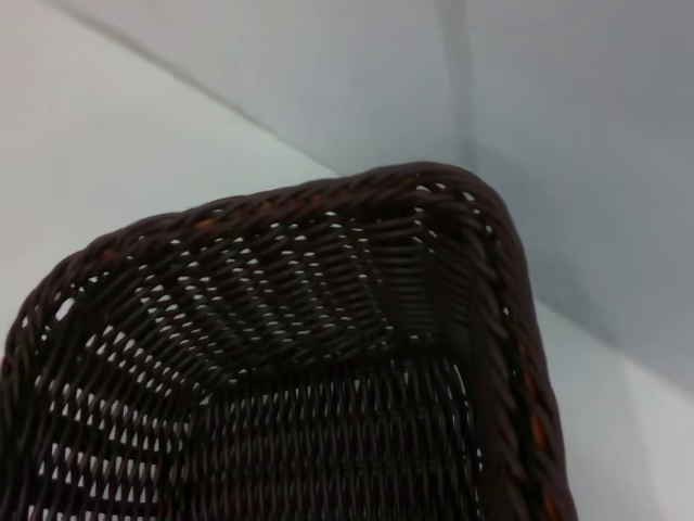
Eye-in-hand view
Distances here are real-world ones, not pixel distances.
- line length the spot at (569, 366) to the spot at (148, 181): 29.7cm
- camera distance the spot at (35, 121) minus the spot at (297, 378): 12.6cm
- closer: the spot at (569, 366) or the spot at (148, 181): the spot at (569, 366)
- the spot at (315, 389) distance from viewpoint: 36.6cm
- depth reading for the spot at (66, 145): 48.3cm
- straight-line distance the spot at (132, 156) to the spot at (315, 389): 22.3cm
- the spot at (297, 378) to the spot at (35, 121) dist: 29.8cm
